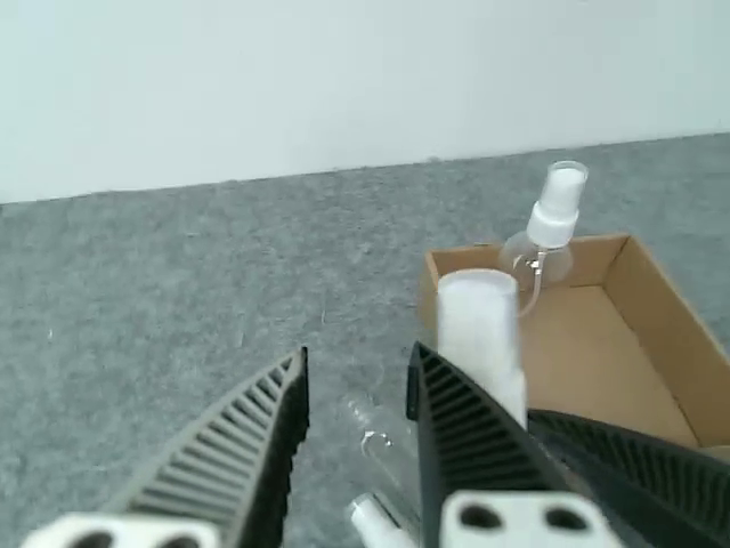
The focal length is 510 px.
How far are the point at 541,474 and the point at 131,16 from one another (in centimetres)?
39.5

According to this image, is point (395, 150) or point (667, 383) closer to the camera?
point (667, 383)

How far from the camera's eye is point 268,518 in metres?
0.085

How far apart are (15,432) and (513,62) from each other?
44.1 cm

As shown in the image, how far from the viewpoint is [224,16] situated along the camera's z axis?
368 mm

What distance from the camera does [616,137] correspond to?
20.07 inches

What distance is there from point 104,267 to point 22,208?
10.0cm

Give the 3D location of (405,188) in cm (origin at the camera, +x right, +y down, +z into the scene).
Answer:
(3.4, -7.4, 42.4)

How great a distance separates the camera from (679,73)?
47.0 centimetres

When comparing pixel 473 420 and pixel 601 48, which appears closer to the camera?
pixel 473 420

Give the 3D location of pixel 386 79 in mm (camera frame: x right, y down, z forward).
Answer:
(18, -164, 425)

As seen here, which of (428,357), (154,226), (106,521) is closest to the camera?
(106,521)

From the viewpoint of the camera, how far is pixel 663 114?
1.638 feet

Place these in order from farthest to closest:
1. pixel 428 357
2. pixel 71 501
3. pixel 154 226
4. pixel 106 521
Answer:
pixel 154 226
pixel 71 501
pixel 428 357
pixel 106 521

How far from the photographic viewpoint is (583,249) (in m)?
0.342

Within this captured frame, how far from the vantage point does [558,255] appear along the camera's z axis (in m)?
0.267

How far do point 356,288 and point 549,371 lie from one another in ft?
0.435

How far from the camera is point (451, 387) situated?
0.356 feet

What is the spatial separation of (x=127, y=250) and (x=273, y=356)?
145mm

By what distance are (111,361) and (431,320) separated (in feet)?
0.643

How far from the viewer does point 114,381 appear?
0.996 ft

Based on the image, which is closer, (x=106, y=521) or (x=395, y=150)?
(x=106, y=521)

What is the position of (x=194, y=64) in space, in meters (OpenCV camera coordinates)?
(-0.127, -0.160, 0.388)
